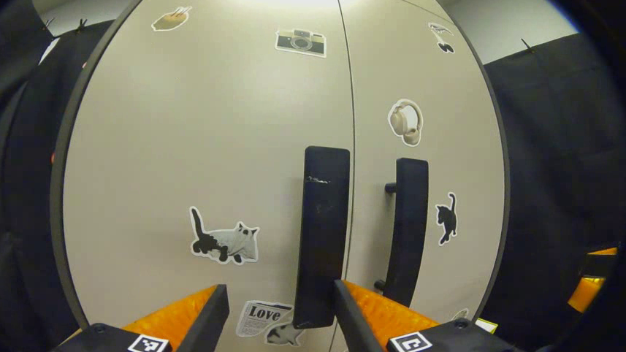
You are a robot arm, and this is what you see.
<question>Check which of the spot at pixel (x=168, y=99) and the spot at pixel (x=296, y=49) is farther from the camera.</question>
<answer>spot at pixel (x=296, y=49)</answer>
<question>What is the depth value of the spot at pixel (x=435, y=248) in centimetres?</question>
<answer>21.0</answer>
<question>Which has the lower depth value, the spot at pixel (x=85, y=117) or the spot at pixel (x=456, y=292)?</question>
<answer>spot at pixel (x=85, y=117)</answer>
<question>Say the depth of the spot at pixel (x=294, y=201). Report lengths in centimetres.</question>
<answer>17.6</answer>
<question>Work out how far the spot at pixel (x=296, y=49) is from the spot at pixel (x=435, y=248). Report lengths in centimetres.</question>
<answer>26.4</answer>
